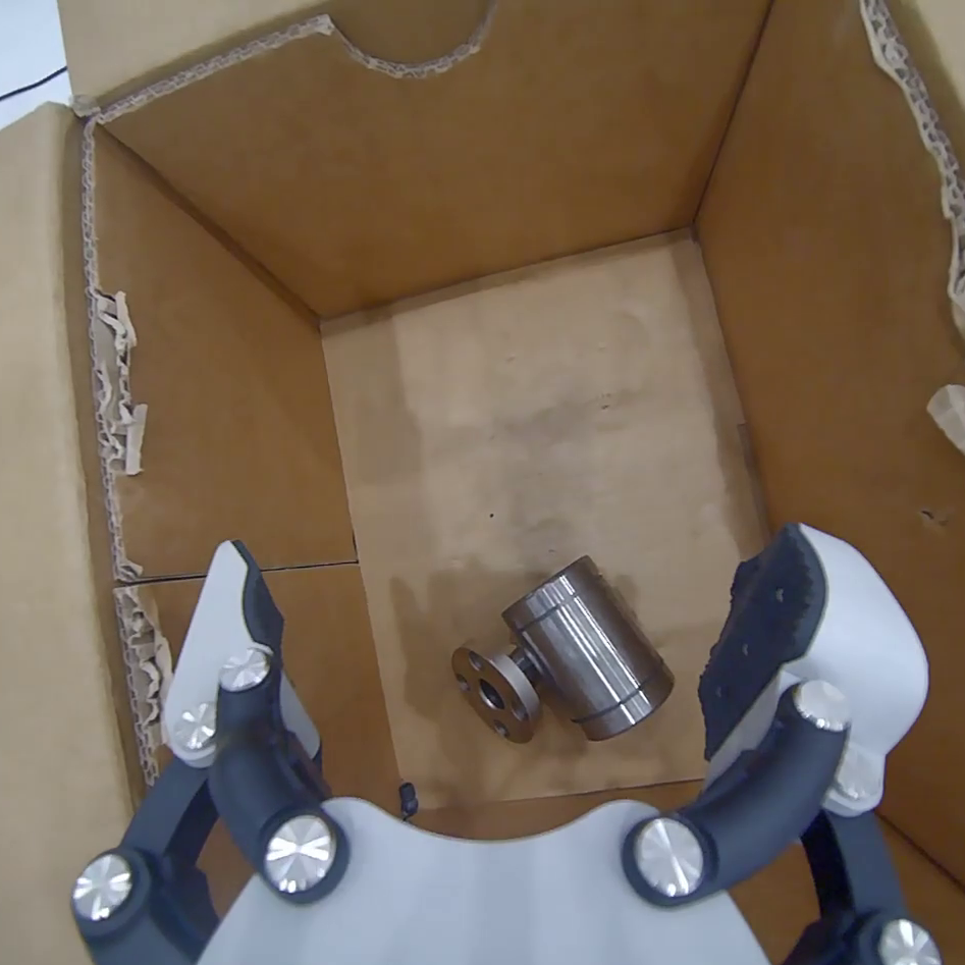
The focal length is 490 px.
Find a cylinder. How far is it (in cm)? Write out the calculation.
Pixel: (576, 629)
Opposite edges: (542, 583), (640, 721)
Size in the image = √((640 - 542)² + (721 - 583)²) = 169 px
Physical size ≈ 7.2 cm
Distance = focal length × physical size / size in the image = 490 × 7.2 / 169 = 20.9 cm
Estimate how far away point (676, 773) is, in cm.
25.0
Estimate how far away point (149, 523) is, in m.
0.14
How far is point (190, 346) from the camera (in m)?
0.17
